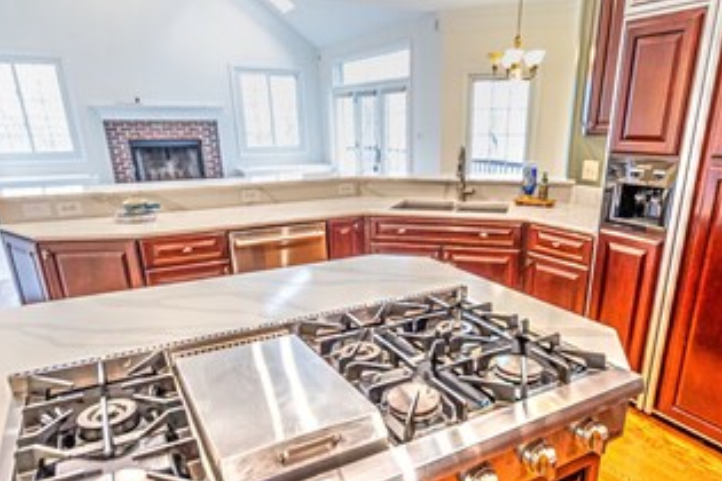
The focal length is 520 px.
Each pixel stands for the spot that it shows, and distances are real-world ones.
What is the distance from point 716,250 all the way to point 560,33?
4.74 meters

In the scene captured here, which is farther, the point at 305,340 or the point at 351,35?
the point at 351,35

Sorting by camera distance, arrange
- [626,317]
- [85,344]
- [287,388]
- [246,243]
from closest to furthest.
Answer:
[287,388], [85,344], [626,317], [246,243]

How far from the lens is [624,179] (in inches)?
90.1

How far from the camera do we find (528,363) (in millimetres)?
1094

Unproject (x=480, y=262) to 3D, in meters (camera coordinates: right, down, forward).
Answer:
(0.81, 0.17, 3.35)

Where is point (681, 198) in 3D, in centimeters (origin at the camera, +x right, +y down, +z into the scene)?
(134, -16, 204)

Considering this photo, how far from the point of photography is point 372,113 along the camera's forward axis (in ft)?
28.9

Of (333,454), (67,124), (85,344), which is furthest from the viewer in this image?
(67,124)

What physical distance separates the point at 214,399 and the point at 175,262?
2432 millimetres

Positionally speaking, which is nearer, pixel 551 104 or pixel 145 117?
pixel 551 104

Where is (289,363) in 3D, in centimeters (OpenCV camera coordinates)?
(-13, 25, 103)

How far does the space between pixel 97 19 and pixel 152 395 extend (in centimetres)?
871

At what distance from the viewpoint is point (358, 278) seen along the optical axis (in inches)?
67.9

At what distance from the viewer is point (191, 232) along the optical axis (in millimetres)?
3197

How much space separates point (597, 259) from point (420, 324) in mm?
1503

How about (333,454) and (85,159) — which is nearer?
(333,454)

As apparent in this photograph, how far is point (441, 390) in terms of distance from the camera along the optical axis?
3.24ft

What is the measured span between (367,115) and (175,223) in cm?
606

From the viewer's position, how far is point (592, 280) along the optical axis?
2513mm

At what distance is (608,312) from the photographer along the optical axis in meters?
2.41

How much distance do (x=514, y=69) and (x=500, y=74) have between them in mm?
1563

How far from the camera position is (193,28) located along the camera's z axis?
29.3 ft
